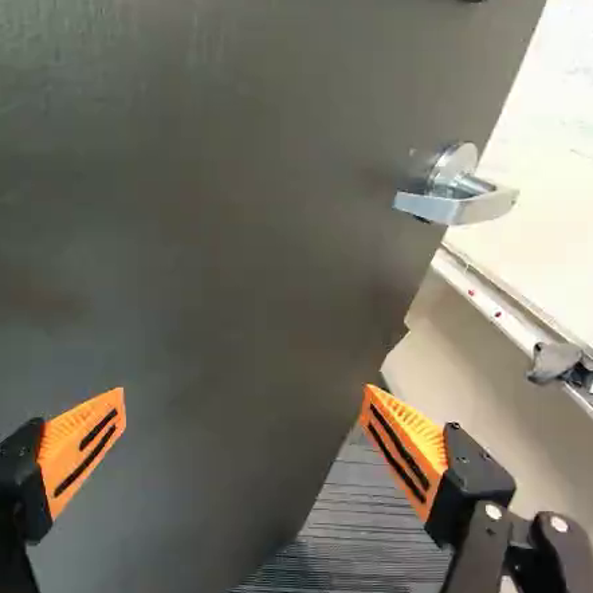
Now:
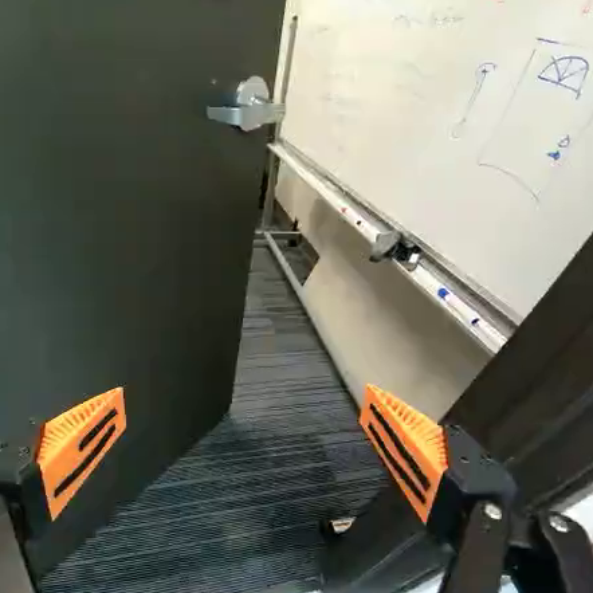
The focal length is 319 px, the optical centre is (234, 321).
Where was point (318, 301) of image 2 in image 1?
[407, 383]
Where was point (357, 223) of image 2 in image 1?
[496, 316]
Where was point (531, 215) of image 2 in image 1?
out of view
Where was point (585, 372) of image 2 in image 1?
out of view
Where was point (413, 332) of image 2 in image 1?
[567, 473]
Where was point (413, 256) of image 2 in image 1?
out of view
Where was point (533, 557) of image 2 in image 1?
on the gripper
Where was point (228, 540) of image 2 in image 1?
out of view
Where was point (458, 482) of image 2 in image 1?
on the gripper
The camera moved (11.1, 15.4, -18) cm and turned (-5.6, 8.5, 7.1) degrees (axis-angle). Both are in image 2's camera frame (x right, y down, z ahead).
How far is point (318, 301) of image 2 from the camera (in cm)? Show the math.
Same point in image 1: (407, 383)
Lens distortion: small
Corrected for the turn = (407, 383) rotated by (5.6, -8.5, -7.1) degrees = (352, 331)
Disparity in x = 352 - 318 = 34 px
Pixels from centre = 352 - 234 = 118 px
Depth = (focal length · move right - pixels from centre · move ahead) / disparity = (319 · 11.1 - 118 · (-18)) / 34 = (3540.9 - (-2124)) / 34 = 5664.9 / 34 = 166.6 cm
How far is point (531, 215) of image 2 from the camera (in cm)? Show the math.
Same point in image 1: out of view, so can't triangulate
Depth by eye ≈ 58.6 cm
